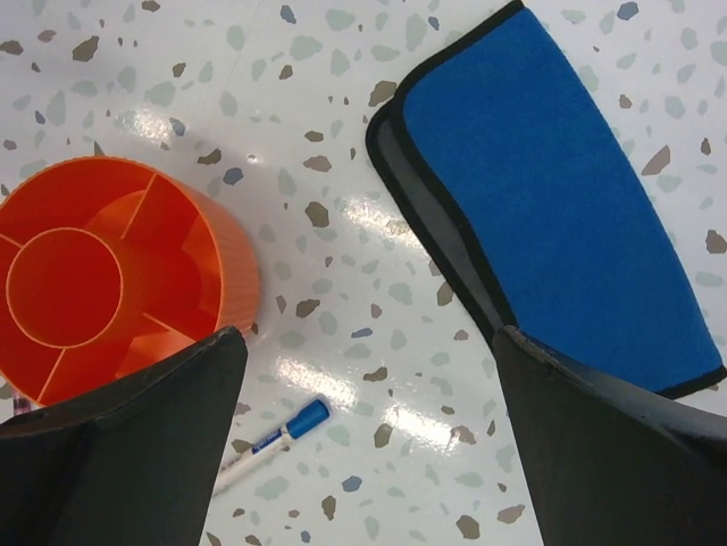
(1) Suppose you drive the end effector forward by 10 cm. Would you still come up short of the blue-capped marker? Answer in JSON.
Solution: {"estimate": false}
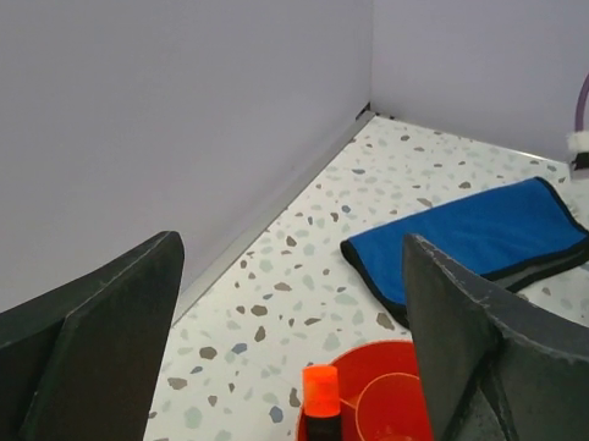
(2) Suppose you drive the end effector forward by 7 cm. Would you still come up short of the orange highlighter? Answer in JSON.
Solution: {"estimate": false}
